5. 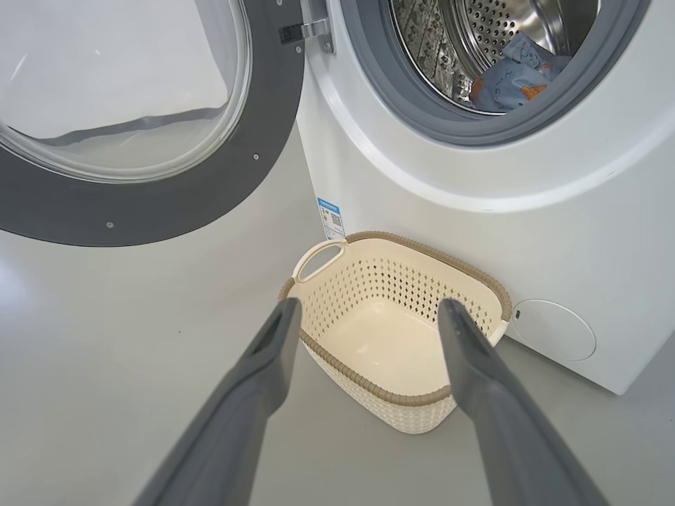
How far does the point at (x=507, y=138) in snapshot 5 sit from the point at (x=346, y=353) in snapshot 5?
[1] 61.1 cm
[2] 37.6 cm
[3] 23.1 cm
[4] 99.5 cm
2

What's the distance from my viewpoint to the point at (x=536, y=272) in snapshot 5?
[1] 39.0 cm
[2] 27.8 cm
1

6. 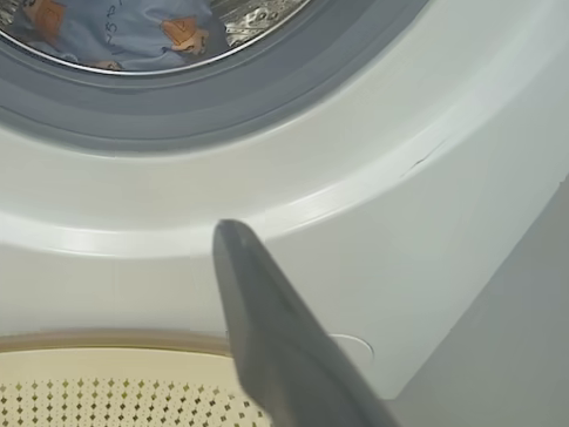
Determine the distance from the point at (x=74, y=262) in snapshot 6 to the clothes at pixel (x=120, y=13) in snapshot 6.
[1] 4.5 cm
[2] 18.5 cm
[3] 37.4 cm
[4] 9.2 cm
2

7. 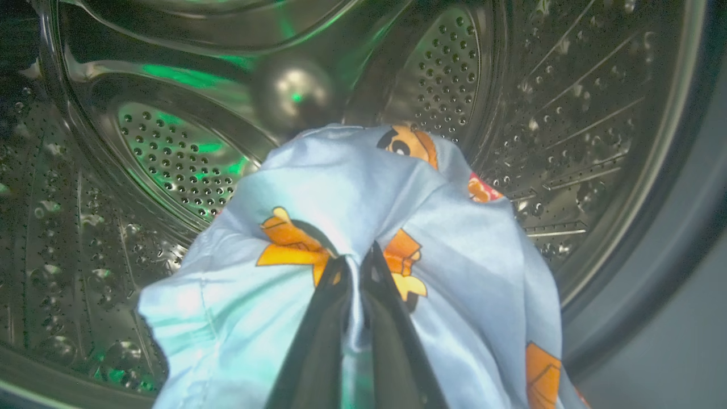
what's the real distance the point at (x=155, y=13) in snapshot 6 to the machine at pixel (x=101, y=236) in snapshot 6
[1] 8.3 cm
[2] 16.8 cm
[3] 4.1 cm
2

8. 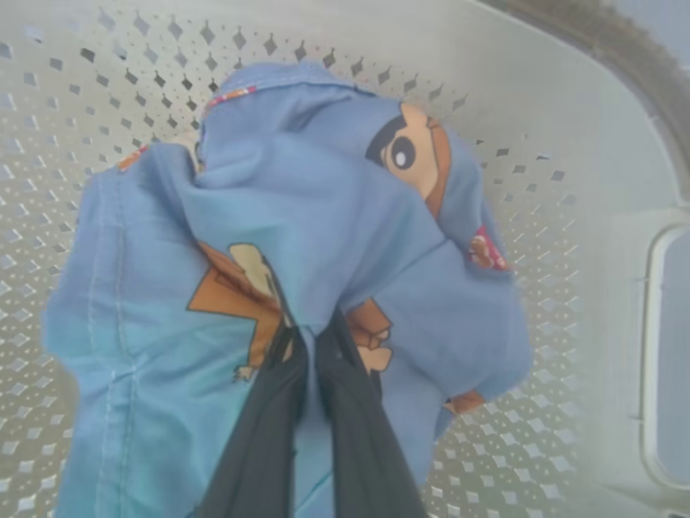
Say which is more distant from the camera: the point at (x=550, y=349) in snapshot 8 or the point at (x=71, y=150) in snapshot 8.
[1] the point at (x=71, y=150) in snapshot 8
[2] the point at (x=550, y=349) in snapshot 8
2

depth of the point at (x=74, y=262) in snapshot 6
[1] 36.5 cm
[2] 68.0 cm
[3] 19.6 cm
1

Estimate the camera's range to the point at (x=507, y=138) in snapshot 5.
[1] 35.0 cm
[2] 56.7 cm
1

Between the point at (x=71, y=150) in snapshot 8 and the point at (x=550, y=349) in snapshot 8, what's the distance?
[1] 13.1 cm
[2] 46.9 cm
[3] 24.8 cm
3

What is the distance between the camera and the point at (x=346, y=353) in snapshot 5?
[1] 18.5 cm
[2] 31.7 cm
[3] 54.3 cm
3

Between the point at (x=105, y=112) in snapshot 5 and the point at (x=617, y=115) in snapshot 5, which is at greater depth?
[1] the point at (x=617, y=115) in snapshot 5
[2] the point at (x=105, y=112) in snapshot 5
2

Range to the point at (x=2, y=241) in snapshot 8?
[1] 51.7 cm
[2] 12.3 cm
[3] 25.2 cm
2

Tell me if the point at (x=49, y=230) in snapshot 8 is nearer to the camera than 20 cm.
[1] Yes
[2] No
1

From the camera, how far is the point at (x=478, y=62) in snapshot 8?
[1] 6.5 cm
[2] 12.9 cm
2

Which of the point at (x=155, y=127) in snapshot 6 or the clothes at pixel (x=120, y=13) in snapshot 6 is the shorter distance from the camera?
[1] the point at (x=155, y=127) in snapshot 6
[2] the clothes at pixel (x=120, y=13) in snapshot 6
1

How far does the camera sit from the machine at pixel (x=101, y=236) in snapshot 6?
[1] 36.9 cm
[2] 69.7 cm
1

